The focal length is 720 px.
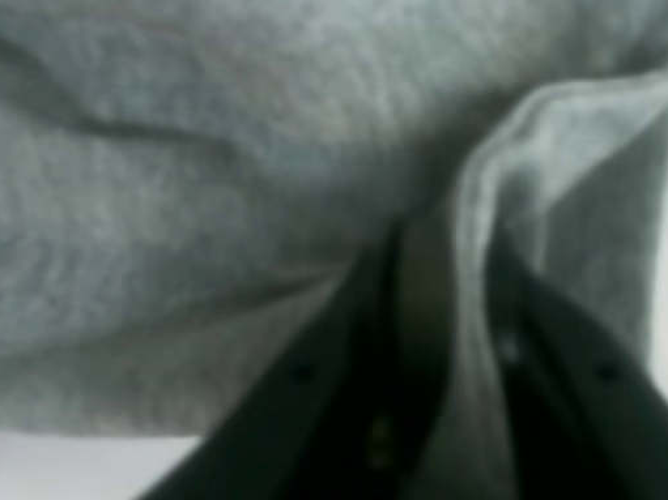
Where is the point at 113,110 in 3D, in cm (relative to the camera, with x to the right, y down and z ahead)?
(-3.9, -2.5, 14.3)

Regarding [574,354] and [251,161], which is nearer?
[574,354]

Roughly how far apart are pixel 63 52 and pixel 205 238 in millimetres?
42

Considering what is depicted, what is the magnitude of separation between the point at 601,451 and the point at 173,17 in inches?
4.11

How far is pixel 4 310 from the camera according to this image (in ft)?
0.492

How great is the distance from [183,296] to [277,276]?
0.019 metres

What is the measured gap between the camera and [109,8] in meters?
0.138

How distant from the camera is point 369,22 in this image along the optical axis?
0.124 metres

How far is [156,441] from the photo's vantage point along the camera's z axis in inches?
5.70

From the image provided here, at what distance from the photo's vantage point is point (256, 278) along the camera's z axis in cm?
13.7

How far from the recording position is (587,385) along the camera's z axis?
0.076 meters

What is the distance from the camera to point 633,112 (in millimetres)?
114

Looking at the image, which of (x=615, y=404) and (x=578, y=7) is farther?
(x=578, y=7)

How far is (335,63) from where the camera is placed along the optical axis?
12.5 cm

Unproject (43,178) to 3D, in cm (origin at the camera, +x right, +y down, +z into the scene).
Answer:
(-5.3, -1.3, 14.6)

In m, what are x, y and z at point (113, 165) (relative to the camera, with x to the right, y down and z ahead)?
(-0.039, -0.015, 0.143)

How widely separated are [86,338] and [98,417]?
0.015 m

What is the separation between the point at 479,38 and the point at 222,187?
0.053m

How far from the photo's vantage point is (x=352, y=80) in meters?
0.125

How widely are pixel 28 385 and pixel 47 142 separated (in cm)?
4.7
